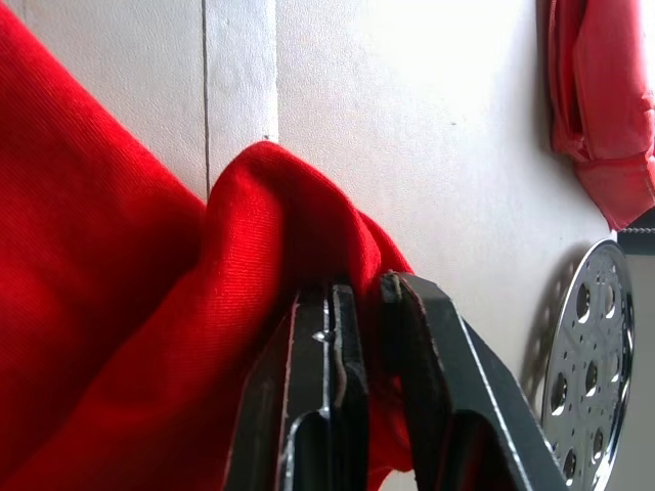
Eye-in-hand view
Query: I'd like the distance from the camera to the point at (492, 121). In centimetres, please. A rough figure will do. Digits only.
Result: 18
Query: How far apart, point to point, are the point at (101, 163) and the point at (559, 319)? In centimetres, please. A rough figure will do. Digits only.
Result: 22
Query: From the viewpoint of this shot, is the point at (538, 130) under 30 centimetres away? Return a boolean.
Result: True
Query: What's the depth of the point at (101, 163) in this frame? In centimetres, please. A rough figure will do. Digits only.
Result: 8
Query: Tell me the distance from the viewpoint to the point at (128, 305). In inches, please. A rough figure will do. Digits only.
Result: 3
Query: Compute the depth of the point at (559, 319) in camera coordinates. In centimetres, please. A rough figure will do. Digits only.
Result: 21
